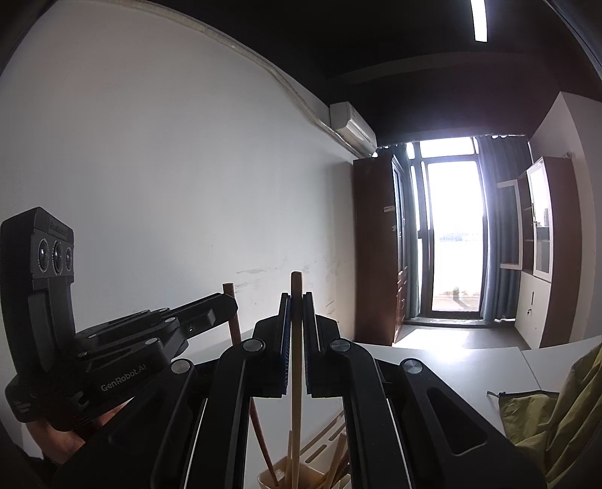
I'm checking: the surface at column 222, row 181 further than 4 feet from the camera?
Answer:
Nope
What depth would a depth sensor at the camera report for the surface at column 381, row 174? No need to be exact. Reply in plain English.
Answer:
Somewhere near 7 feet.
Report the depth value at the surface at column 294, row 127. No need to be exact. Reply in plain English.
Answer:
I'd say 5 feet.
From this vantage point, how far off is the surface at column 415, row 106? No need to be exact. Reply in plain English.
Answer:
It's roughly 7 feet from the lens.
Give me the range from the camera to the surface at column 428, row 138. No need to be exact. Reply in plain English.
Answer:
The camera is 8 feet from the surface at column 428, row 138.
